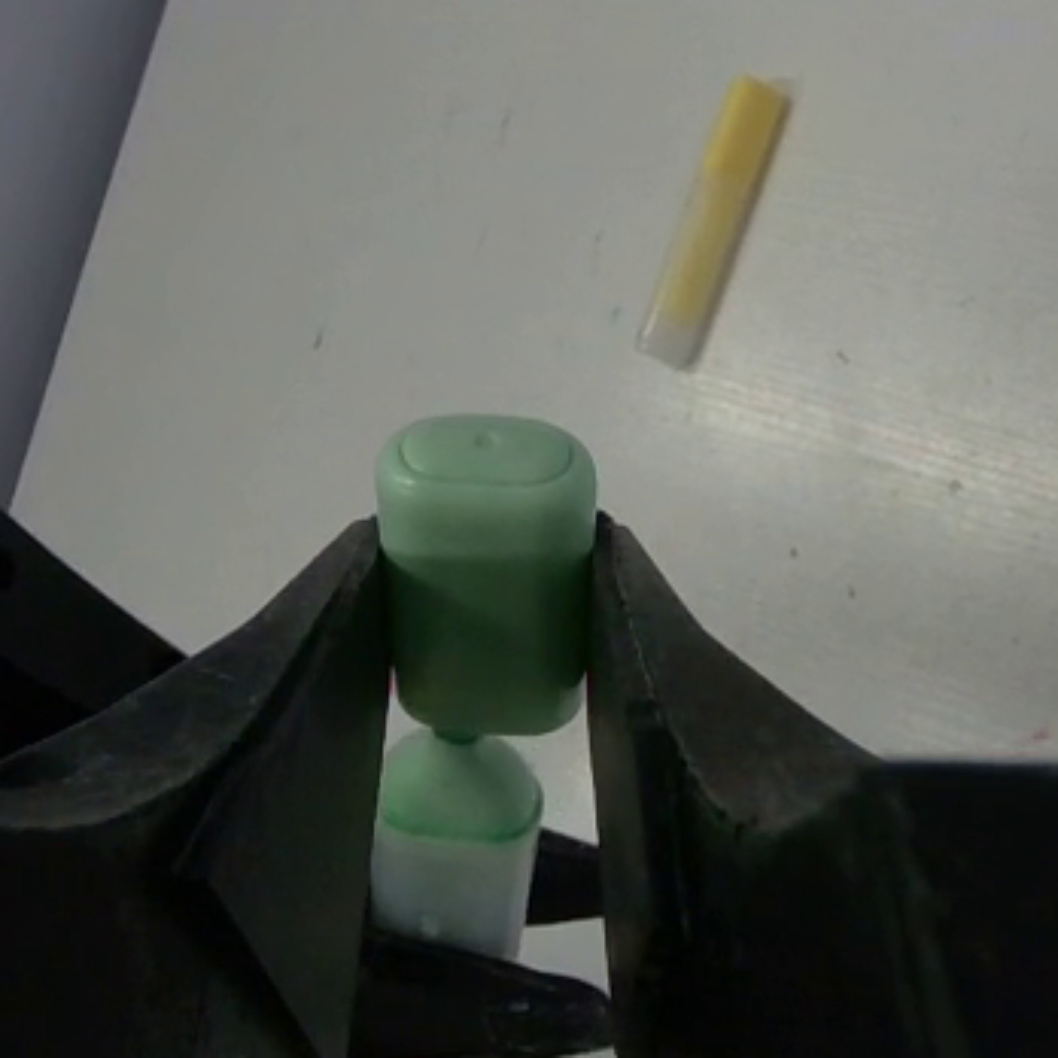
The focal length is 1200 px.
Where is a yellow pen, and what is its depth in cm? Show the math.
Pixel: (715, 214)
Endpoints: (662, 359), (766, 80)
Size in the image = sqrt((766 - 662)^2 + (359 - 80)^2) = 298 px
Actual size: about 11.9 cm
Depth = focal length * actual size / size in the image = 1200 * 11.9 / 298 = 47.9 cm
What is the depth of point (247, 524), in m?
0.61
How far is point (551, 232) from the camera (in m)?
0.54
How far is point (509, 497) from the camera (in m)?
0.13
